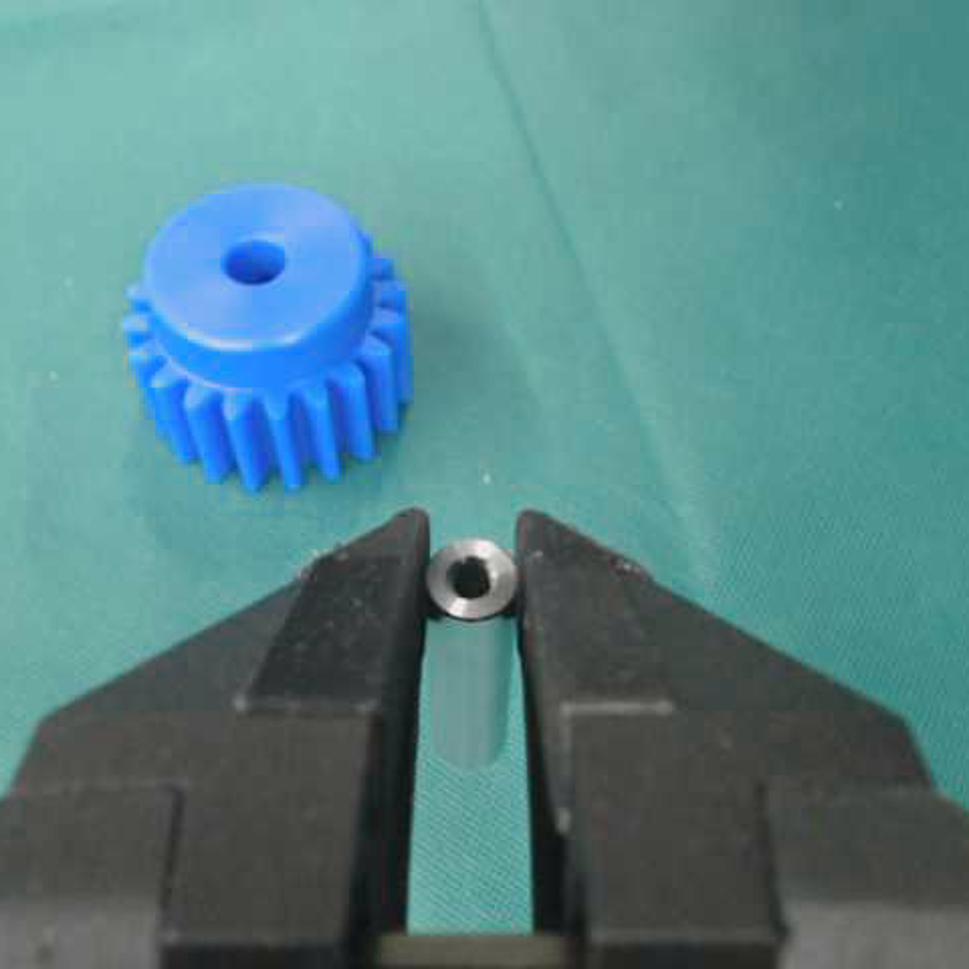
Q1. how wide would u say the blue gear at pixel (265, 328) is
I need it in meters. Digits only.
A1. 0.063

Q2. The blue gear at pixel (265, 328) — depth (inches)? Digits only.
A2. 10.9

